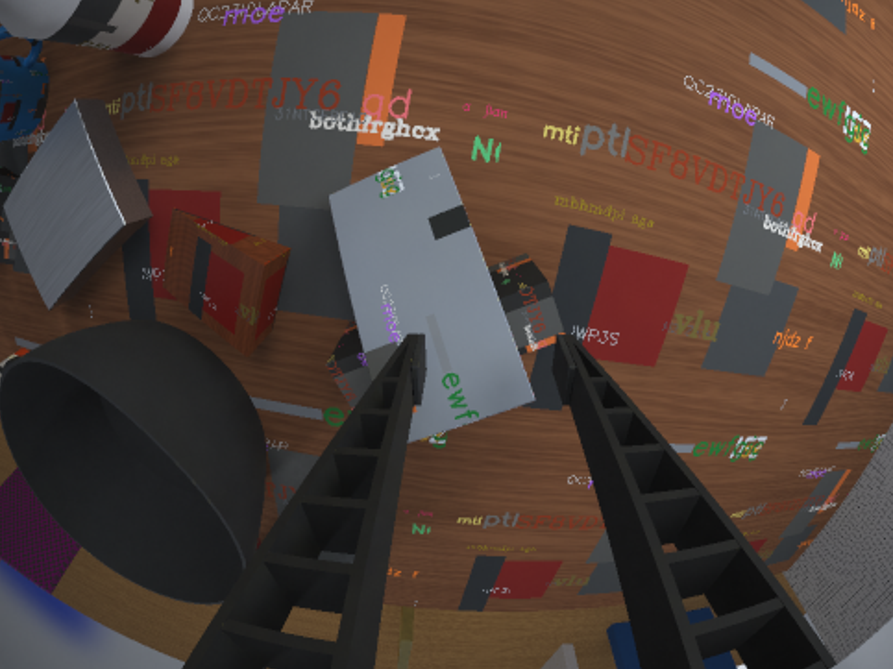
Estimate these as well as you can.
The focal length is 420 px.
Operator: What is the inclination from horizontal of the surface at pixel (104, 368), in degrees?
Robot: 86
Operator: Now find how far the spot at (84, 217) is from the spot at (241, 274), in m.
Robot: 0.14
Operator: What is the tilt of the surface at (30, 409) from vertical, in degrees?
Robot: 7
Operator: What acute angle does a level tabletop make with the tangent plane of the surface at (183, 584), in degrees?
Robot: 86
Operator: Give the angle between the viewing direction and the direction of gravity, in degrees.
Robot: 24
